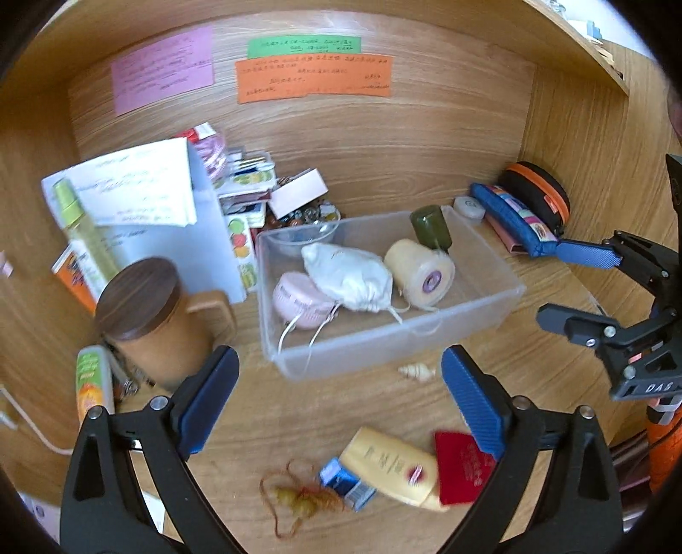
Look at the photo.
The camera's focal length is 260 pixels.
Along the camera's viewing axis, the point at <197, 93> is 23.1 centimetres out.
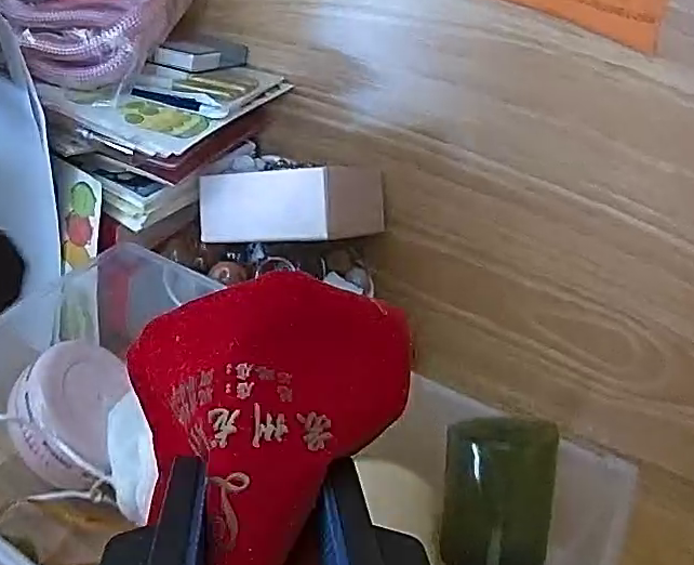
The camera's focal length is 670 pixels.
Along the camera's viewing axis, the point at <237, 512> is 9.7 centimetres out.
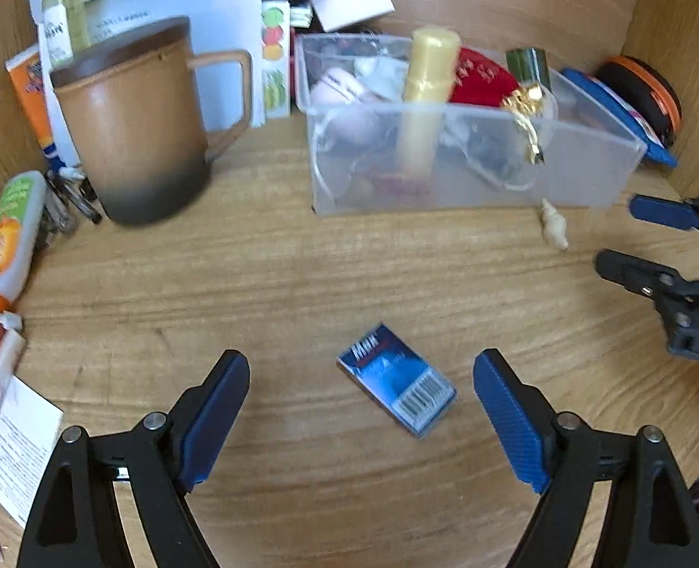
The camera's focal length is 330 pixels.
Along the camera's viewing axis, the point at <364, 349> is 13.6 centimetres out.
